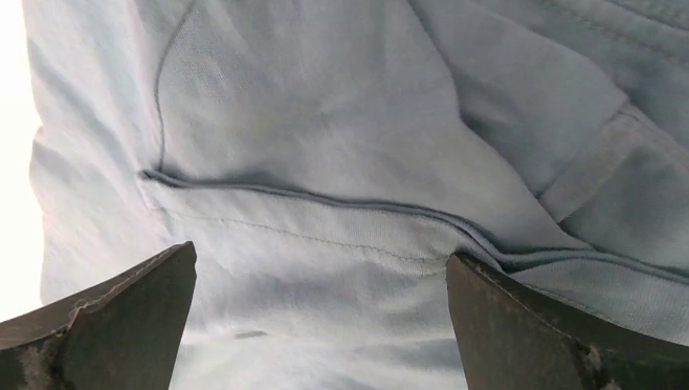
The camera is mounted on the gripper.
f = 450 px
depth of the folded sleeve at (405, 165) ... 137 mm
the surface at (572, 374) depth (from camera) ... 74 mm
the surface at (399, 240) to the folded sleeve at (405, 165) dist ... 26 mm
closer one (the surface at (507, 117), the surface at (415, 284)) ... The surface at (507, 117)
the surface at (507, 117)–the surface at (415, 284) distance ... 64 mm
